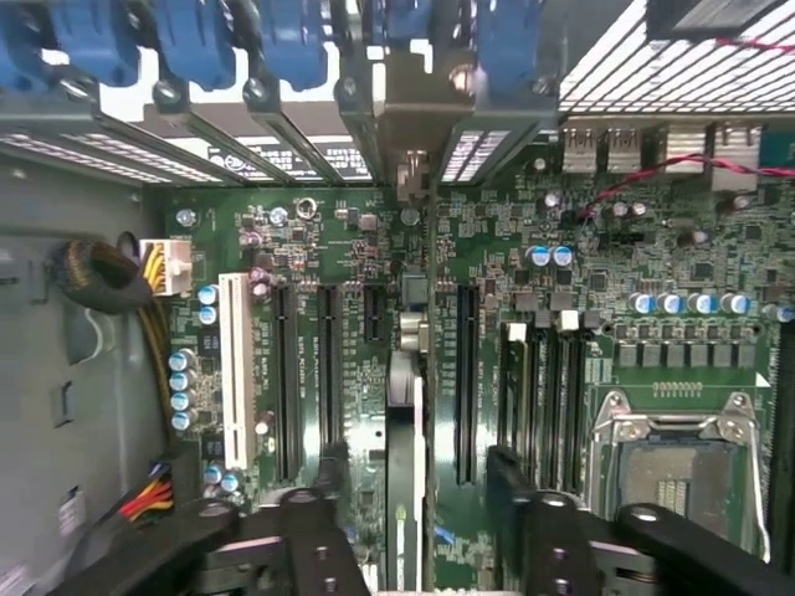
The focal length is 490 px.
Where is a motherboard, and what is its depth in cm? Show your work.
Location: (622, 410)
Edges: (174, 397), (777, 360)
Span in the image = √((777 − 174)² + (397 − 360)²) = 604 px
Physical span ≈ 27.1 cm
Distance = focal length × physical span ÷ span in the image = 490 × 27.1 ÷ 604 = 22.0 cm
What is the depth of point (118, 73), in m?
0.10
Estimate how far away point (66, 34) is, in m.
0.09
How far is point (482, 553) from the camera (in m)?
0.23
